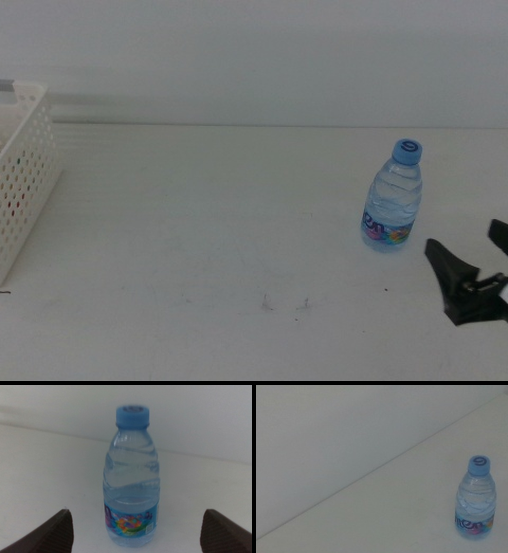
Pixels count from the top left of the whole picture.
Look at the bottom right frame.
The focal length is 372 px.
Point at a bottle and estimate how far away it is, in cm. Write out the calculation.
Location: (477, 498)
Opposite edges: (456, 495), (496, 495)
Span in the image = 496 - 456 = 40 px
Physical span: about 6.0 cm
Depth = focal length * physical span / span in the image = 372 * 6.0 / 40 = 55.8 cm
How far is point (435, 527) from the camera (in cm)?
68.7
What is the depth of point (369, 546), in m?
0.681
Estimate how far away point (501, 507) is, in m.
0.694
